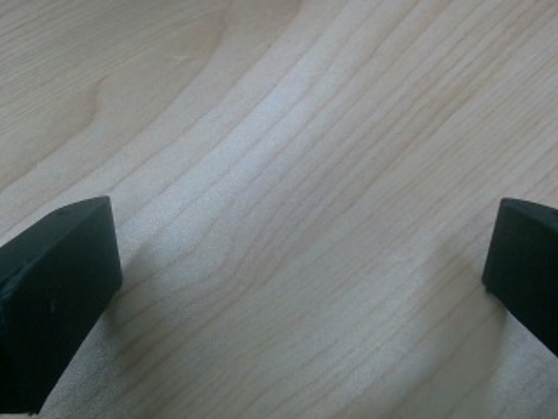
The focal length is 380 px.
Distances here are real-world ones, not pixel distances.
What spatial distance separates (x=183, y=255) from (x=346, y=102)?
0.073 metres

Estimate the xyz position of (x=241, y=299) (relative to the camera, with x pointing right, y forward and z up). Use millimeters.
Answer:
(-10, 99, -24)

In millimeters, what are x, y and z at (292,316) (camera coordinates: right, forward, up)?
(3, 98, -28)

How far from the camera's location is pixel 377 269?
0.339 ft

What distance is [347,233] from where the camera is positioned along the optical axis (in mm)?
108

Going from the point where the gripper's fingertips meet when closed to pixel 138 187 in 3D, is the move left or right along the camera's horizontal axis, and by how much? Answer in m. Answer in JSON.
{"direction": "left", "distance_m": 0.050}

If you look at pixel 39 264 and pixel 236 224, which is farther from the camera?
pixel 236 224

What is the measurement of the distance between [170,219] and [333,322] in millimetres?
54

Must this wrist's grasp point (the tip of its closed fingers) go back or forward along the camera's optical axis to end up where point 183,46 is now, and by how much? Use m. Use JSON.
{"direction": "forward", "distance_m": 0.027}

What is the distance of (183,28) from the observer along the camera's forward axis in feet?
0.468

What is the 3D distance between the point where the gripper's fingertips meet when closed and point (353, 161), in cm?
2.4

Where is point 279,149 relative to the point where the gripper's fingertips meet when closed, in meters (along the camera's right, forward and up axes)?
(-0.007, 0.008, 0.021)

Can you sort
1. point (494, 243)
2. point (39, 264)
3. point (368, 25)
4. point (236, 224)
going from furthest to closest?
point (368, 25), point (236, 224), point (494, 243), point (39, 264)

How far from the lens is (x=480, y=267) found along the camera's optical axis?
10.4 centimetres

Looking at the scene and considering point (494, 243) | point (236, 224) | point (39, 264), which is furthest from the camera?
point (236, 224)

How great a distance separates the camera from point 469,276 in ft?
0.339

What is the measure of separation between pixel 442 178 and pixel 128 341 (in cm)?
10.0

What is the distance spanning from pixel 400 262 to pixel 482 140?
52 mm

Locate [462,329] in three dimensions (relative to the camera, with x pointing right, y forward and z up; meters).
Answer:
(0.047, 0.097, -0.031)

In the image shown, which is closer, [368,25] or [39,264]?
[39,264]

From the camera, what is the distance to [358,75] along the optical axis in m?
0.133

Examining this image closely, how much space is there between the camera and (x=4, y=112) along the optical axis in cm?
12.4

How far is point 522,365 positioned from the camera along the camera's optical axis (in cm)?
9.4

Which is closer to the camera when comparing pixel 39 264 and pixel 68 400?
pixel 39 264

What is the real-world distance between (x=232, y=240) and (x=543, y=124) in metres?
0.108

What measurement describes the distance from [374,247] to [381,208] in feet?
0.040

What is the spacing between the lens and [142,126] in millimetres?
122
